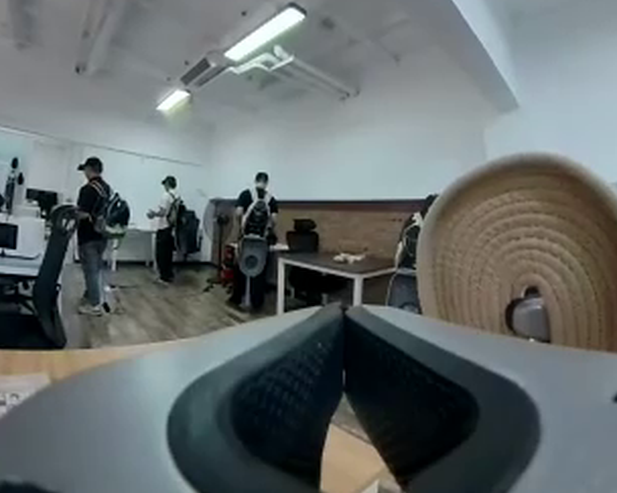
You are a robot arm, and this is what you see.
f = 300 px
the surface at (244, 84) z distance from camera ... 418 cm.
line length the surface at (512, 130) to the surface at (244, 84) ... 376 cm.
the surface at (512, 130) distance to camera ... 208 cm.
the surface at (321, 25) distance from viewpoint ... 224 cm.
